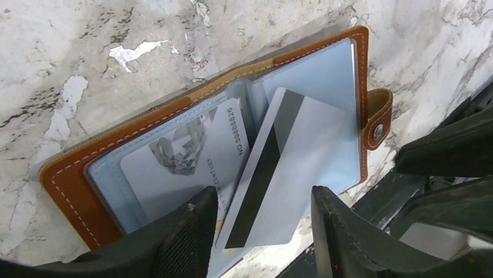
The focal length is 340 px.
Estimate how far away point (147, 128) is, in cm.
12.4
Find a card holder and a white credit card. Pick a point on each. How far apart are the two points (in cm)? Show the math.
Card holder: at (62, 173), depth ≈ 10.8 cm
White credit card: at (301, 126), depth ≈ 17.1 cm
Offset across the image ≈ 8.3 cm
Depth offset = 17.1 − 10.8 = 6.3 cm
Straight-line distance = √(offset across the image² + depth offset²) = √(8.3² + 6.3²) = 10.4 cm
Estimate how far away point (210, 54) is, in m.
0.138
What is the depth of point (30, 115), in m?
0.102
